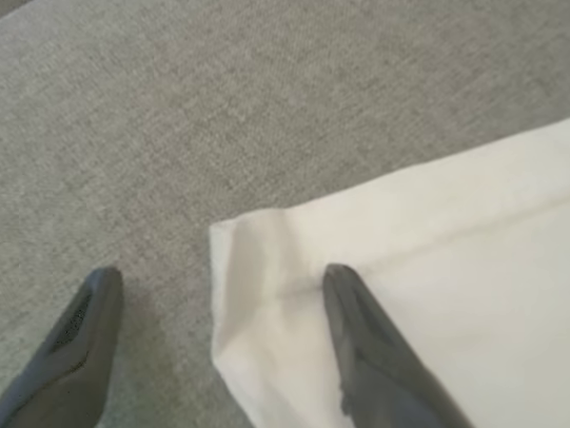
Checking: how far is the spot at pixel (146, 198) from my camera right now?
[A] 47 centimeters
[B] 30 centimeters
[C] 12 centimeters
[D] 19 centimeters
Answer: [C] 12 centimeters
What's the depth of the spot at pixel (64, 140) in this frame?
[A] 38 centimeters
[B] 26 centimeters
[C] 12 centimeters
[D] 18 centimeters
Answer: [C] 12 centimeters
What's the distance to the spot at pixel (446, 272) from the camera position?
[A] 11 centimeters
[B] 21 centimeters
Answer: [A] 11 centimeters
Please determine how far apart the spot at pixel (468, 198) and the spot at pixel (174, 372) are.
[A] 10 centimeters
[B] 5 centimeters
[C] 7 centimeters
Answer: [C] 7 centimeters
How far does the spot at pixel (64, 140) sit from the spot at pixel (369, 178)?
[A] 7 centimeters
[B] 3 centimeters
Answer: [A] 7 centimeters
